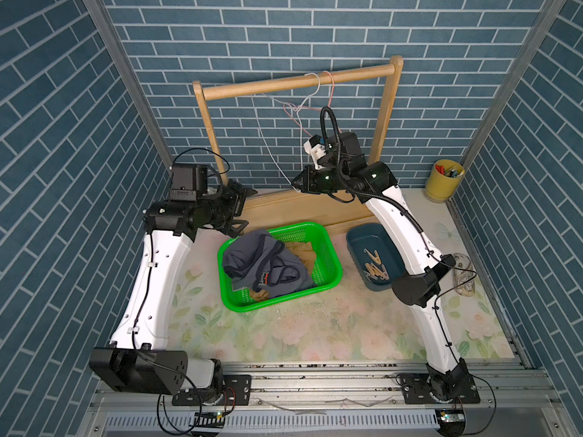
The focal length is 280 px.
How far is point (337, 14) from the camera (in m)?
0.76
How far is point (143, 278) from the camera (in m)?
0.43
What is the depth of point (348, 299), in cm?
92.3
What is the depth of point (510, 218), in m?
0.91
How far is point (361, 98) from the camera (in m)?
0.95
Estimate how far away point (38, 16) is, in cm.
58.9
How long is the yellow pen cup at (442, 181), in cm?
18.5
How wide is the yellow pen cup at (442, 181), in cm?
12.1
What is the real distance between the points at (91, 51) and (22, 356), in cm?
74.1
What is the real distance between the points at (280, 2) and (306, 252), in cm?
73.7
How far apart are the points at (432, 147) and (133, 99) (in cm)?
107.7
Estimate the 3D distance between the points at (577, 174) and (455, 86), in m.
0.43
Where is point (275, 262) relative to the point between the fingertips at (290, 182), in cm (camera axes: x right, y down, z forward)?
-5.3, 23.4, 9.6
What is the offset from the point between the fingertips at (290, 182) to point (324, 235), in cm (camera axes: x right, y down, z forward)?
10.9, 15.9, 20.9
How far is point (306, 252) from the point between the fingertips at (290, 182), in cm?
31.2
